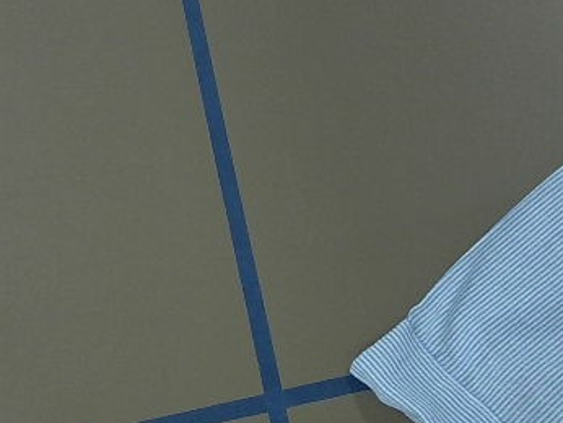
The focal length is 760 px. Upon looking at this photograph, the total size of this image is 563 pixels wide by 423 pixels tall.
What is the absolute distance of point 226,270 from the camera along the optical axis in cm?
42.3

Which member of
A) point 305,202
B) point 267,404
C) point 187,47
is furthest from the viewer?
point 187,47

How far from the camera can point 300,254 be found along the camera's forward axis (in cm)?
42.3

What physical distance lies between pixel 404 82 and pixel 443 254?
10.4 cm

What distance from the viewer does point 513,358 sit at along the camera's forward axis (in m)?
0.393

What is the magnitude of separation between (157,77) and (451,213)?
0.628 feet

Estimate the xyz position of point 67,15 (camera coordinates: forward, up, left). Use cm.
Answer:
(47.9, 12.0, 13.2)

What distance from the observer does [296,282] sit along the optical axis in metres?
0.418

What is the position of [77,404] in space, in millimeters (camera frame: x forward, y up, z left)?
(409, -106, 112)

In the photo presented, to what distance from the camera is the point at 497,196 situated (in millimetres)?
422

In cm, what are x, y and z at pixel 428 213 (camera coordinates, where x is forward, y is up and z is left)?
(42.3, -0.2, -8.2)

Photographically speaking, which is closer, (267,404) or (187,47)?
(267,404)

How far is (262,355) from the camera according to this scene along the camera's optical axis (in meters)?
0.408

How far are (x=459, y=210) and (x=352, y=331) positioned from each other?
3.54 inches

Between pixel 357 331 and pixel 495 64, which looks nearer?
pixel 357 331

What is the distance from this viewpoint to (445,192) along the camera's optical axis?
425mm

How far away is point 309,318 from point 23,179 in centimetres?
18.8

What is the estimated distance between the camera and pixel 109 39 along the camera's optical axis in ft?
1.548

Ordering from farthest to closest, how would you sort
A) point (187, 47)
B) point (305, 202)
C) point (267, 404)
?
1. point (187, 47)
2. point (305, 202)
3. point (267, 404)

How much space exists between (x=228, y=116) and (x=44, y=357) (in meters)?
0.173

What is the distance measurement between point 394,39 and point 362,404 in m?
0.212

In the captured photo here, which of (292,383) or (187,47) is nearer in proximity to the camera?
(292,383)

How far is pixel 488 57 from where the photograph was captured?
1.462 feet
